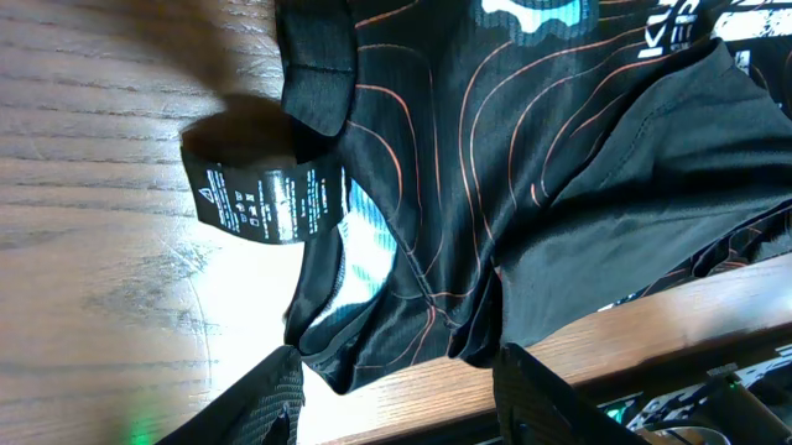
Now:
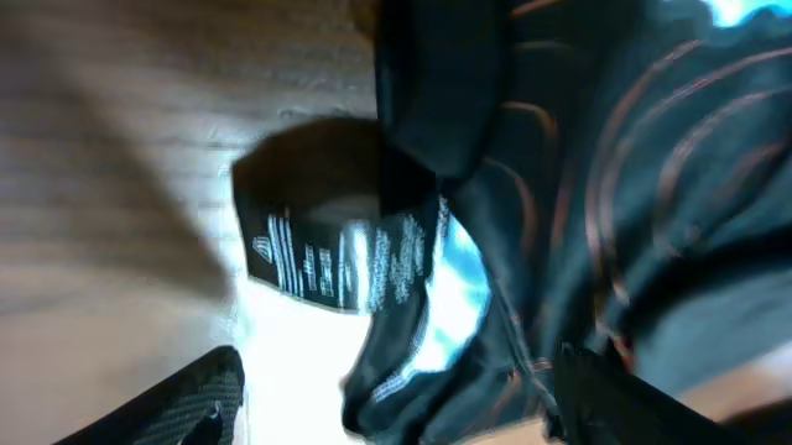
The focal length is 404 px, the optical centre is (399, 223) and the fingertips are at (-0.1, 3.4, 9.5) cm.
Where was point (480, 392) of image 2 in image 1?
[399, 321]
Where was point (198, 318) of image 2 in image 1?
[162, 253]
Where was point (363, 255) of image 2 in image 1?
[278, 196]
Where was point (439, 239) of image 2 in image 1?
[344, 188]
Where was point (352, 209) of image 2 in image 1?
[276, 167]
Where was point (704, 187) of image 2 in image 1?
[537, 146]
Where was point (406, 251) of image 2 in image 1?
[312, 194]
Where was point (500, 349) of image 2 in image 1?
[409, 283]
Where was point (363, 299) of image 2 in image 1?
[282, 230]
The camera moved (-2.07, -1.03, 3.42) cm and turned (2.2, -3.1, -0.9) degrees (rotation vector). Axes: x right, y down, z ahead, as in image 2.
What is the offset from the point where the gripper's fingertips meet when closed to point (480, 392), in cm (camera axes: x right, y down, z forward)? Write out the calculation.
Same point in image 1: (399, 321)
Lens distortion: small
With the camera's turn undone = (399, 321) rotated by (-2.2, 3.1, 0.9) degrees = (419, 338)
Parallax in x = 419 - 480 = -61 px
Pixels from centre = 419 - 399 = 20 px
Depth = (focal length * move right - pixels from centre * move ahead) / parallax = (404 * (-2.07) - 20 * 3.42) / (-61) = (-836.28 - 68.4) / (-61) = -904.68 / (-61) = 14.8 cm
Right of the camera = (x - centre x) * depth / focal length = (480 - 399) * 14.8 / 404 = 3.0 cm
Down from the camera = (y - centre y) * depth / focal length = (392 - 223) * 14.8 / 404 = 6.2 cm
From the fingertips = (right, down, depth) - fingertips = (3.0, 6.2, 14.8) - (-0.1, 3.4, 9.5) = (3.1, 2.8, 5.3) cm
Would closing now pinch that exact spot? no
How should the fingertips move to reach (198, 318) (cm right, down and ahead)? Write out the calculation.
Same point in image 1: (162, 253)
Lens distortion: small
With the camera's turn undone = (162, 253) rotated by (-2.2, 3.1, 0.9) degrees = (189, 264)
Parallax in y = 264 - 318 = -54 px
Pixels from centre = 264 - 223 = 41 px
Depth = (focal length * move down - pixels from centre * move ahead) / parallax = (404 * (-1.03) - 41 * 3.42) / (-54) = (-416.12 - 140.22) / (-54) = -556.34 / (-54) = 10.3 cm
Right of the camera = (x - centre x) * depth / focal length = (198 - 399) * 10.3 / 404 = -5.1 cm
Down from the camera = (y - centre y) * depth / focal length = (318 - 223) * 10.3 / 404 = 2.4 cm
From the fingertips = (right, down, depth) - fingertips = (-5.1, 2.4, 10.3) - (-0.1, 3.4, 9.5) = (-5.0, -1.0, 0.8) cm
Would closing now pinch that exact spot? no
